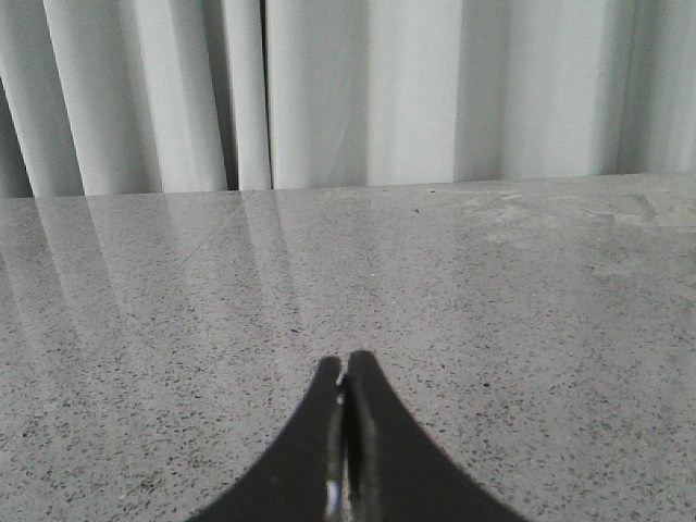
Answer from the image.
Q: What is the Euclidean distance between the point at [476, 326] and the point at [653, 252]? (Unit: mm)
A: 186mm.
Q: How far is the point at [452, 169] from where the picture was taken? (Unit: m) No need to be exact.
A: 0.65m.
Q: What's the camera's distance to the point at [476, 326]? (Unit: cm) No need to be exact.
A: 34cm.
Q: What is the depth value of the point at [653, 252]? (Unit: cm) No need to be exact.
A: 42cm.
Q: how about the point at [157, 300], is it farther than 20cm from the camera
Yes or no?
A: Yes.
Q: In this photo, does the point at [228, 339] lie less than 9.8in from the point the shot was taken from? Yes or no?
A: No.
